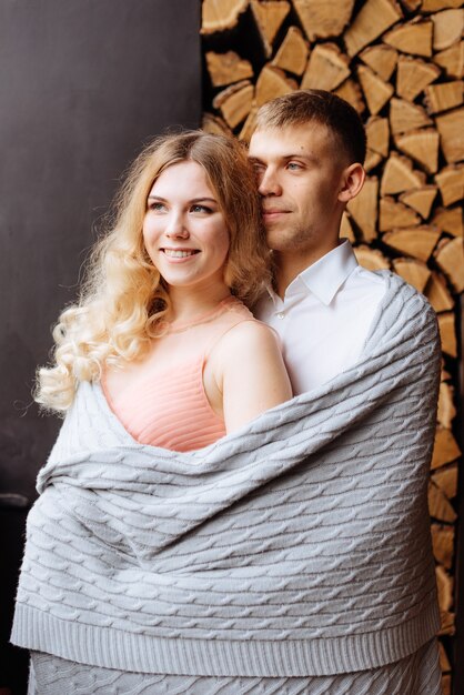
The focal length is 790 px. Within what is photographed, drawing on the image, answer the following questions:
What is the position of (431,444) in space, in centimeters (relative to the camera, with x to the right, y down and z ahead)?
(39, 19, 155)

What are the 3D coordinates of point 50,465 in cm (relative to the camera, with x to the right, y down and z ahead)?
(-36, 24, 158)

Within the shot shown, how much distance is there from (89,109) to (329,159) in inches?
35.0

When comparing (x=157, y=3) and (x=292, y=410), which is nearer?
(x=292, y=410)

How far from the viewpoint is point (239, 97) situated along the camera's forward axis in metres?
2.45

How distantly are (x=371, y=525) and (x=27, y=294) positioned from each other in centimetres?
138

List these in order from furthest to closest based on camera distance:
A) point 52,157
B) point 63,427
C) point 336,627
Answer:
point 52,157 → point 63,427 → point 336,627

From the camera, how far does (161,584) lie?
4.65ft

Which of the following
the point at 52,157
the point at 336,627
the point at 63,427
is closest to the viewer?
the point at 336,627

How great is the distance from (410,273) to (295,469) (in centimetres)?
123

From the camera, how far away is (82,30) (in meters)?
2.37

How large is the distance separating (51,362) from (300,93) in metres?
1.10

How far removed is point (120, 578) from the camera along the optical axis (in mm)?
1461

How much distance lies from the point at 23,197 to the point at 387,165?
1.12 m

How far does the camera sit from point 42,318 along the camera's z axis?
242 cm

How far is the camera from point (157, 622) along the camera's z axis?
141 cm

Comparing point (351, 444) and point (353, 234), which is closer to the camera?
point (351, 444)

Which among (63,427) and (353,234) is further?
(353,234)

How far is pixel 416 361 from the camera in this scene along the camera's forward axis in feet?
5.02

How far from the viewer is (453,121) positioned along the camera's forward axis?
96.8 inches

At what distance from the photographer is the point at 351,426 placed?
1.47 m

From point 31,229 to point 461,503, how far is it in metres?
1.62

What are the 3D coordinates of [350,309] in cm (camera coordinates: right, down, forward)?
(26, -8, 172)
